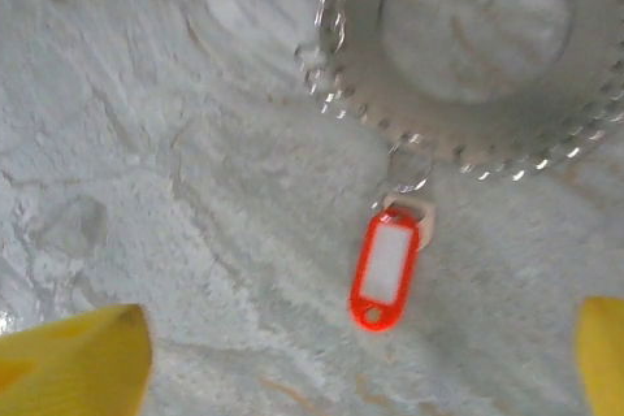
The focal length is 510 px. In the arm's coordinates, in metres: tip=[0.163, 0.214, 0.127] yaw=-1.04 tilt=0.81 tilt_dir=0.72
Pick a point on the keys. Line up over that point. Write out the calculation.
Keys: at (385, 271)
Spot straight below the gripper: (418, 321)
Offset right in the image ≈ -0.012 m
Offset up in the image ≈ 0.020 m
Image right, in the arm's axes = (cos(yaw), sin(yaw)) = (cos(-1.04), sin(-1.04)) = (0.506, -0.862)
Image up, in the arm's axes = (-sin(yaw), cos(yaw)) = (0.862, 0.506)
Move = offset right × image right + offset up × image up = -0.012 × (0.506, -0.862) + 0.020 × (0.862, 0.506) = (0.011, 0.020) m
Goal = tip + move = (0.163, 0.214) + (0.011, 0.020) = (0.174, 0.234) m
Length of the move = √(0.011² + 0.020²) = 0.023 m
Lined up to begin with (within 0.02 m)? 0.023 ≥ 0.02, so no
